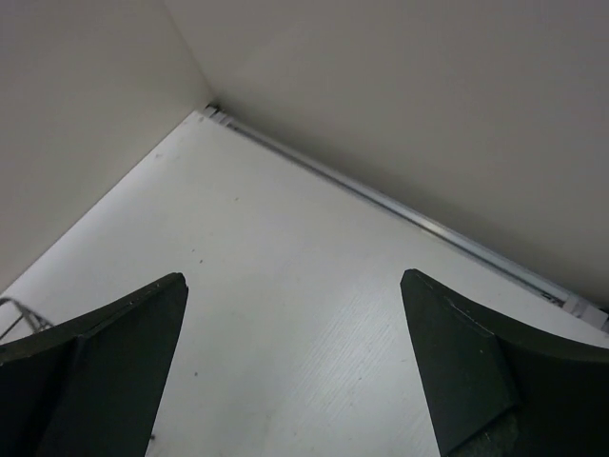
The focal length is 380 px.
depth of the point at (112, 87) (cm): 55.4
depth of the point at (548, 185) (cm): 35.7
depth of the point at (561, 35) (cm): 25.4
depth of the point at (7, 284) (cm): 58.4
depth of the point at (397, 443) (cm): 37.3
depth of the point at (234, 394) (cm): 42.9
